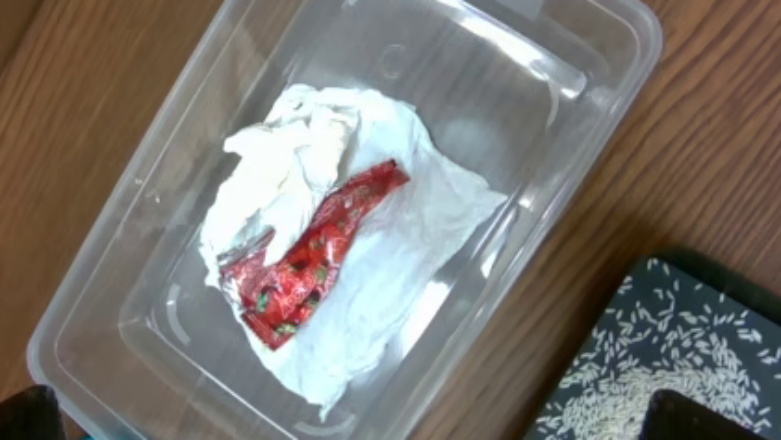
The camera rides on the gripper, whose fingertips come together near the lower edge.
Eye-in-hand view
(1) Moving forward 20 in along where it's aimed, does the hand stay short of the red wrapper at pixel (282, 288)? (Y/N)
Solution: N
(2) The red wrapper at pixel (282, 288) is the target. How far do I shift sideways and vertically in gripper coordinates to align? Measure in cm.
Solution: 4 cm left; 13 cm down
